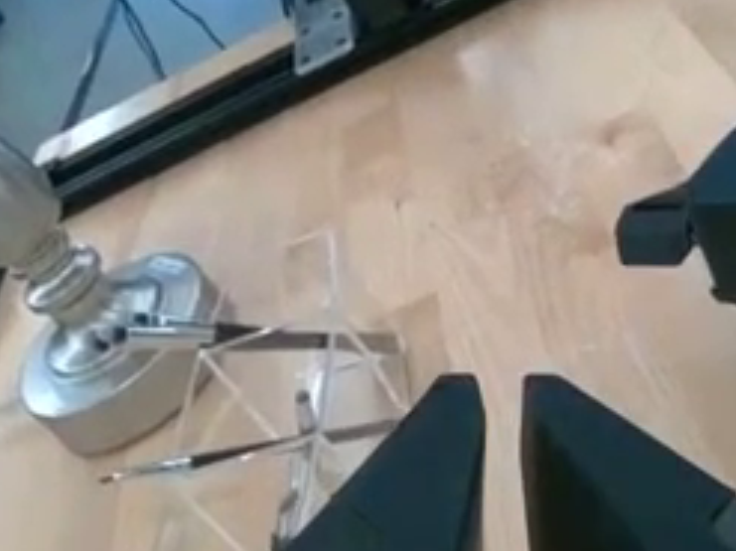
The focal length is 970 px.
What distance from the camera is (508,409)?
1.397 ft

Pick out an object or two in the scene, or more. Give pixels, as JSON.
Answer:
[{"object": "clear stand", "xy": [272, 409]}]

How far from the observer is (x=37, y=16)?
5.00m

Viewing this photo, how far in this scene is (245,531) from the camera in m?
0.45

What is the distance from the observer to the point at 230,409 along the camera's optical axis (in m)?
0.52

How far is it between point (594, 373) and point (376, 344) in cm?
11.7

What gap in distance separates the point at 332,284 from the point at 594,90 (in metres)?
0.20

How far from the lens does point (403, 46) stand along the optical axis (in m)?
0.74

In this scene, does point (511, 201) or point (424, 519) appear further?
point (511, 201)

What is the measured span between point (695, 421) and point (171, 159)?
523 mm

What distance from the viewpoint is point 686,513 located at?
0.07m

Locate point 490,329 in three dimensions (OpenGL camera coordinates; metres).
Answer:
(0.060, -0.026, -0.469)

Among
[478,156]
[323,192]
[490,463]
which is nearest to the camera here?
[490,463]

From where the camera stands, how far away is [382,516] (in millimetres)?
71

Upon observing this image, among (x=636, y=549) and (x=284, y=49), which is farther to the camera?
(x=284, y=49)

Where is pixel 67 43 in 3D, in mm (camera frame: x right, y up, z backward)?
(-1348, 1045, -4332)

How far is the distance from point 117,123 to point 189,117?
12.3 cm

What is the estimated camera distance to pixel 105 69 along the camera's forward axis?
376.3 centimetres
